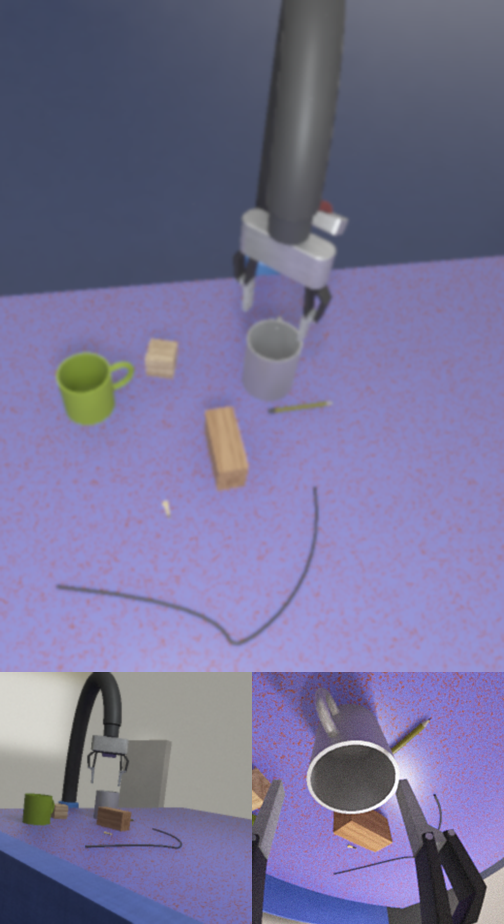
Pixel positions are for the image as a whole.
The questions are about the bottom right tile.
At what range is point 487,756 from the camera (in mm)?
315

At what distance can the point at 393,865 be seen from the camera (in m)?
0.526

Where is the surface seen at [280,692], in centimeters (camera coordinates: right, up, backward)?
(-11.4, 12.1, -18.4)

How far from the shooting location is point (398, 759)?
0.925ft

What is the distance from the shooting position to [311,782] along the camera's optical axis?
169 mm

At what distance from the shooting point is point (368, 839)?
12.41 inches

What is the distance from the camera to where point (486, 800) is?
404 millimetres

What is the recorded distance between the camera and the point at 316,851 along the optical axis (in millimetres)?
426

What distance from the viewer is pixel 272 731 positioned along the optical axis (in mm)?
217
